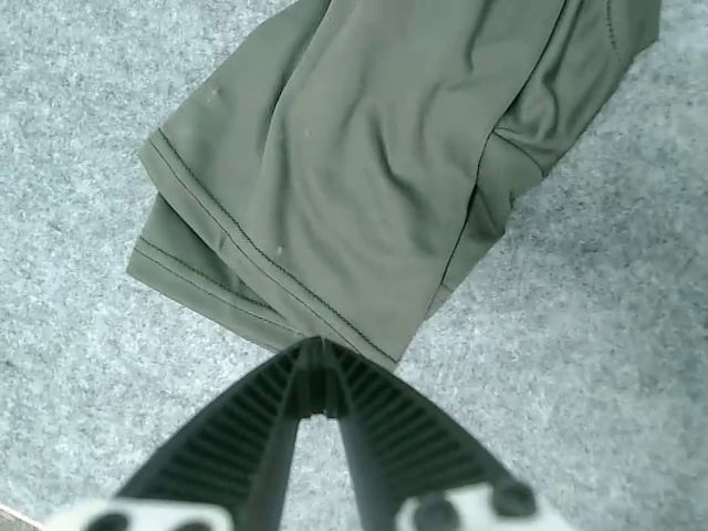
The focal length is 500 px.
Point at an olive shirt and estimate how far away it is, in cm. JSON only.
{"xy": [337, 176], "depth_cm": 23.1}
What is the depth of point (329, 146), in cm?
22.9
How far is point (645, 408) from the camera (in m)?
0.223
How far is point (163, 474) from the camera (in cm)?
8.3
